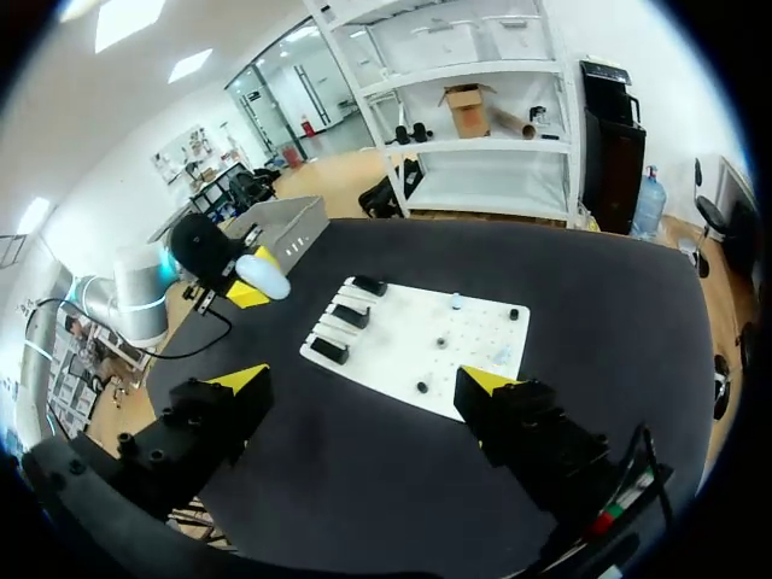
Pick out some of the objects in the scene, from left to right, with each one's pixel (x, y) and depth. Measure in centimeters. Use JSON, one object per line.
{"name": "black backpack", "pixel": [246, 189], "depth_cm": 234.9}
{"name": "gray plastic bin", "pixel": [290, 227], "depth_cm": 51.5}
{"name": "black backpack", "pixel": [380, 202], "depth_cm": 181.7}
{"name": "white pegboard", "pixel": [414, 345], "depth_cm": 31.5}
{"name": "cardboard box", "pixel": [466, 101], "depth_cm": 95.5}
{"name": "white metal shelf", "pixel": [499, 139], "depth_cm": 102.8}
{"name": "white metal shelf", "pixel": [506, 192], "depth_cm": 141.2}

